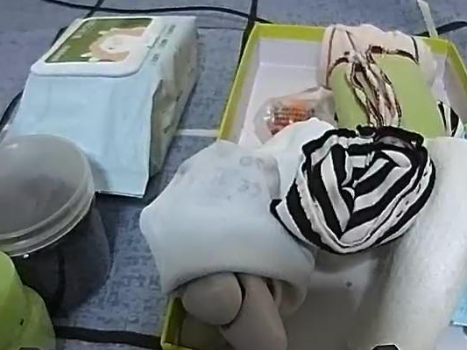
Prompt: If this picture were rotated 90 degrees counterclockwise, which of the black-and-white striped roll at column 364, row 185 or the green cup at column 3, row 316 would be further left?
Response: the black-and-white striped roll

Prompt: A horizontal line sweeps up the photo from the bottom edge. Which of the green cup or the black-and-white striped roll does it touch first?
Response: the green cup

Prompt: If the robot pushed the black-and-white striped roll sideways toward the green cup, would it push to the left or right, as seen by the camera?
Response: left

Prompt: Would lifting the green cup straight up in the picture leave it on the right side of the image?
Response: no

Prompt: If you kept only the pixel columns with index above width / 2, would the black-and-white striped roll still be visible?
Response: yes

